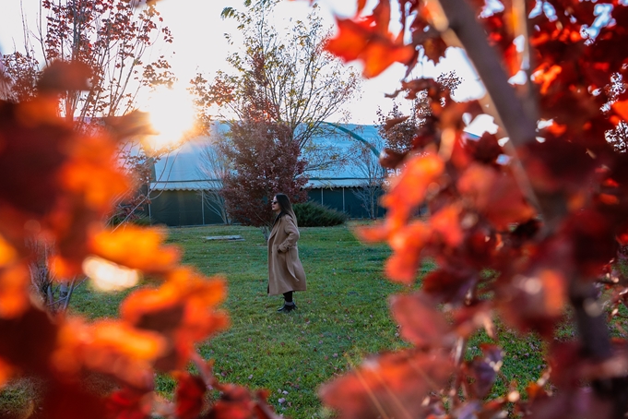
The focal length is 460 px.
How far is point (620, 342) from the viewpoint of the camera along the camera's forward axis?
2.85 feet

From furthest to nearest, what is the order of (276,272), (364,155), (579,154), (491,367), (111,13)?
1. (364,155)
2. (276,272)
3. (111,13)
4. (491,367)
5. (579,154)

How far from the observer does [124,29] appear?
16.3 feet

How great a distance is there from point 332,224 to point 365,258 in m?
11.4

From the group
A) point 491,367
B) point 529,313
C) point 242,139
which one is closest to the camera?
point 529,313

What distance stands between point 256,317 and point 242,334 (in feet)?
3.16

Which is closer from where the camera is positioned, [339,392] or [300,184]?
[339,392]

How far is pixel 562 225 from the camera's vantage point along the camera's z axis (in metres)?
0.48

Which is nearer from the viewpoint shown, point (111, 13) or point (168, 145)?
point (111, 13)

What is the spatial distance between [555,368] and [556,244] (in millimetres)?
206

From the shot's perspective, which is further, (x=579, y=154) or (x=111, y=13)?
(x=111, y=13)

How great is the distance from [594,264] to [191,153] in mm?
28716

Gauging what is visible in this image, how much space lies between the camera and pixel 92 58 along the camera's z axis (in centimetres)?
460

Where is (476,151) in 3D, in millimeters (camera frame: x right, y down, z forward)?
(267, -93, 825)

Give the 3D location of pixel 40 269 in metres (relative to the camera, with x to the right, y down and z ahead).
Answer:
(-2.26, 0.49, 3.55)

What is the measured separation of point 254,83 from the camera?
49.0 ft

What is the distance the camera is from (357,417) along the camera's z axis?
1.73ft

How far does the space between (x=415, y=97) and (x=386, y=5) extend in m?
0.25

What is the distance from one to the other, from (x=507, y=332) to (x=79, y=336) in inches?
265

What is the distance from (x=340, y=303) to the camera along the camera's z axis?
8.09 m

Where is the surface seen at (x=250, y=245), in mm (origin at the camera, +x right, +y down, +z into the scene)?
(-2418, 1347, 17109)

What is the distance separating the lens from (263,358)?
523cm

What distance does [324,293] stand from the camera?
8807 millimetres
